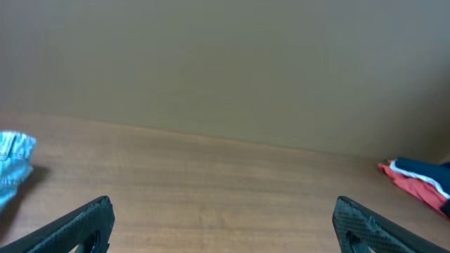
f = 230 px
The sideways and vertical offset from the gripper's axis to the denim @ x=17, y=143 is 30.4 centimetres to the left and 9.5 centimetres down.
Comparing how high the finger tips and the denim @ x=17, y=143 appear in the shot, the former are lower.
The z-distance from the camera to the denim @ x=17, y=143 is 33.0 centimetres.
